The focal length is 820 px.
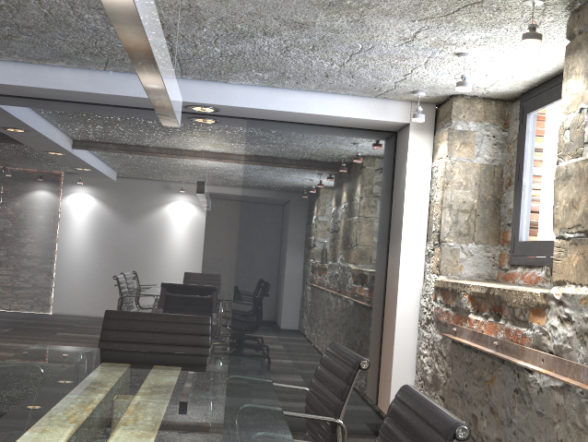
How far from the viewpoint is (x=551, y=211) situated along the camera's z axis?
13.5 feet

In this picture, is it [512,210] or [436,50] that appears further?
[512,210]

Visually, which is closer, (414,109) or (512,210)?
(512,210)

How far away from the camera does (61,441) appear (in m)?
1.74

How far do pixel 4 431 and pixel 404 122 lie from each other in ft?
12.0

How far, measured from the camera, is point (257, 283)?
5319 mm

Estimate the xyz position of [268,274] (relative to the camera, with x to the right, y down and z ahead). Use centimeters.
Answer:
(-16, 35, 533)

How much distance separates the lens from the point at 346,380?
2.54 meters

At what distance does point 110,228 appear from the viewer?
17.3 feet

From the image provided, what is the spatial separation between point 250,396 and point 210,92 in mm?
2853

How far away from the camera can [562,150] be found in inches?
120

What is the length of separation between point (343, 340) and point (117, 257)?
1.56 meters

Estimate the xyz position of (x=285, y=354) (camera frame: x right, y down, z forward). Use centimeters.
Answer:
(-6, 87, 532)

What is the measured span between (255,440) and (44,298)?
3681mm

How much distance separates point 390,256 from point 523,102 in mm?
1346

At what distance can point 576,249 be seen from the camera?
2872 millimetres

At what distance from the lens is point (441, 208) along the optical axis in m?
4.72

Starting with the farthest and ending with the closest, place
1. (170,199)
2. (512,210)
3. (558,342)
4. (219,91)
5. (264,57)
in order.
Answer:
1. (170,199)
2. (219,91)
3. (512,210)
4. (264,57)
5. (558,342)

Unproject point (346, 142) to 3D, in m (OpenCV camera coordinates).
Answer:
(0.35, -0.52, 5.40)

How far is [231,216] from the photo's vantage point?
5.35 metres

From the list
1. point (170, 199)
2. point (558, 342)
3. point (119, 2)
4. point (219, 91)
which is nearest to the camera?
point (119, 2)

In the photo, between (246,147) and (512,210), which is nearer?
(512,210)

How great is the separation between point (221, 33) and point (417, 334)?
224 cm
